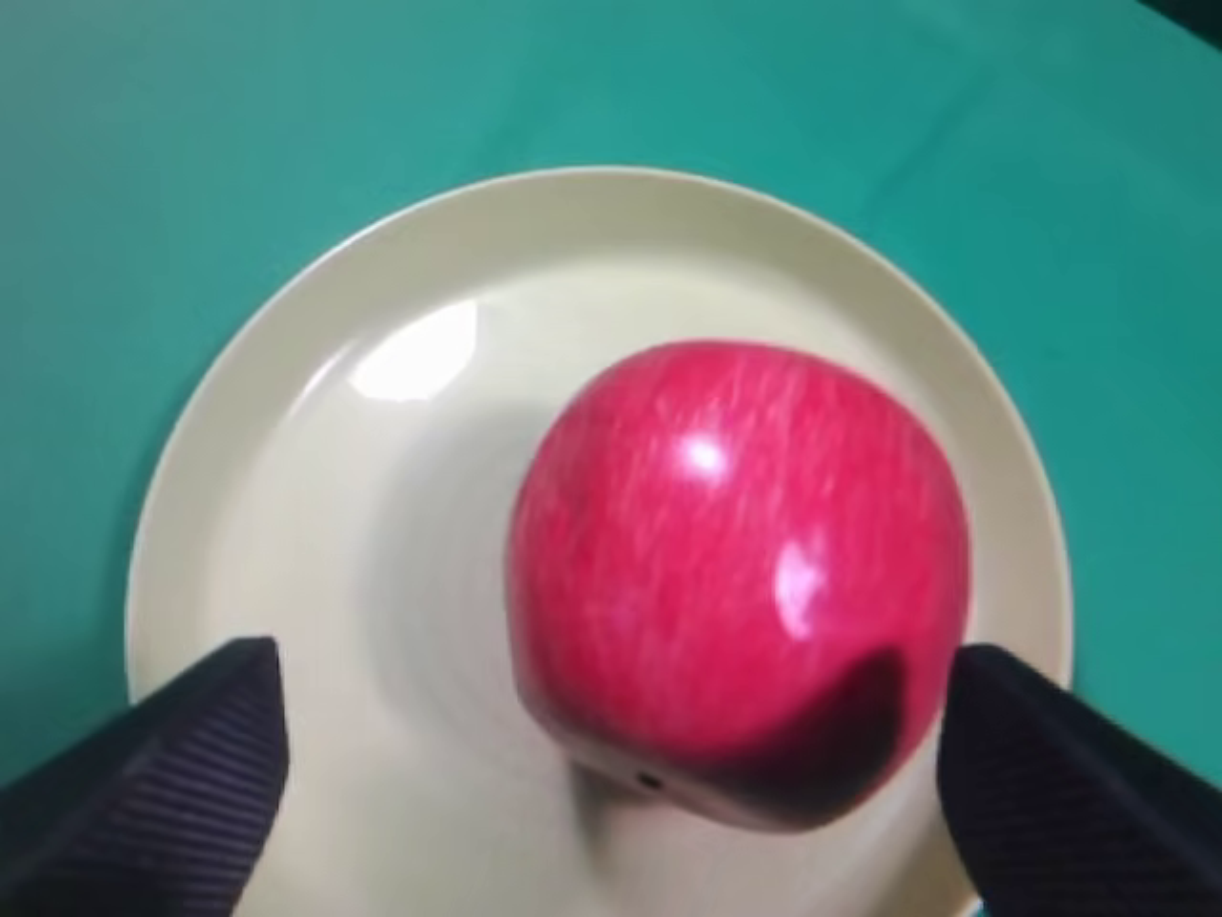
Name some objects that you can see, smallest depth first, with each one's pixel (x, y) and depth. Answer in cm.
- red apple: [739, 574]; 11.0 cm
- white plate: [338, 486]; 20.9 cm

